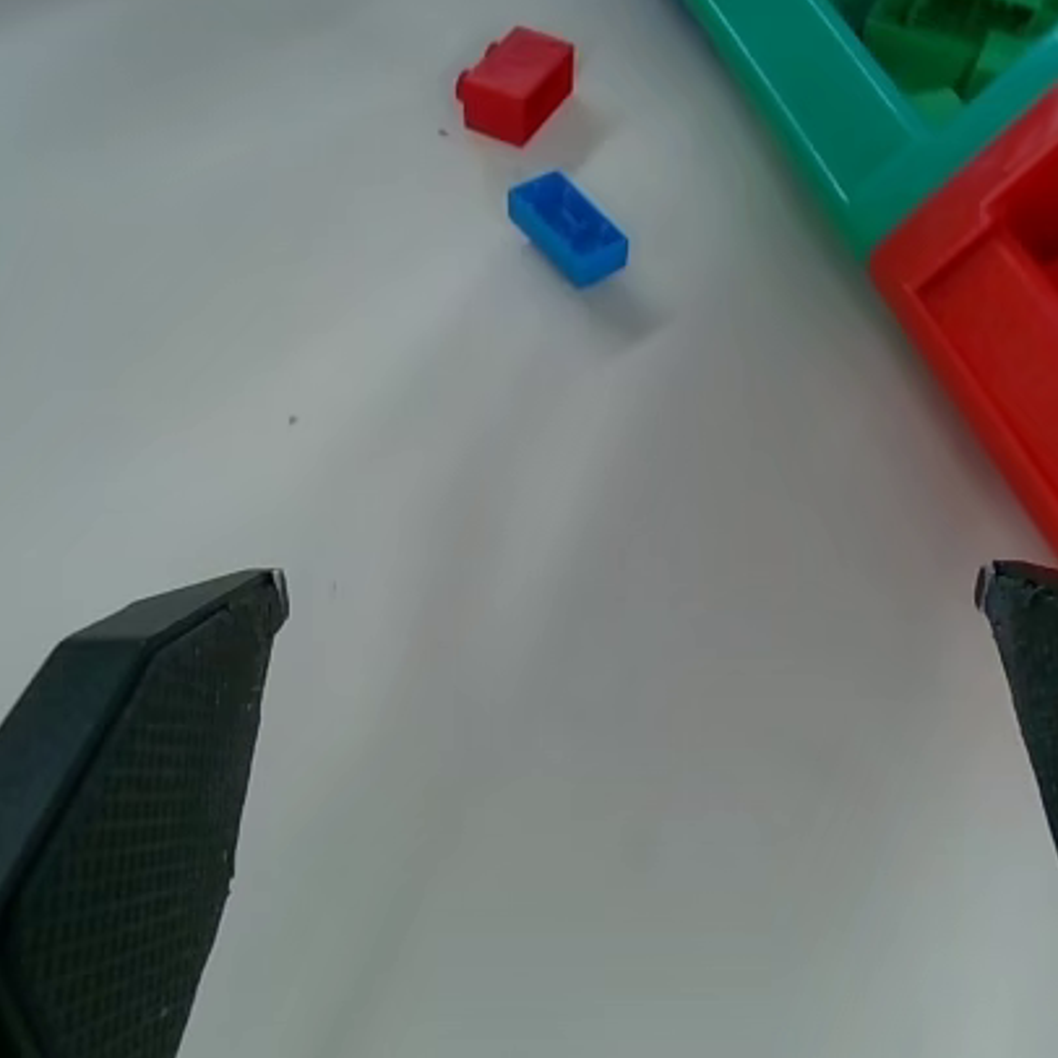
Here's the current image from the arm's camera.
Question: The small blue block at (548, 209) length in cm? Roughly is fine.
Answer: About 3cm

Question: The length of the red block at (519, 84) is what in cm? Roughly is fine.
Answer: About 3cm

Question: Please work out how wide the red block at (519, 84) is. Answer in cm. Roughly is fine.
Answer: About 2cm

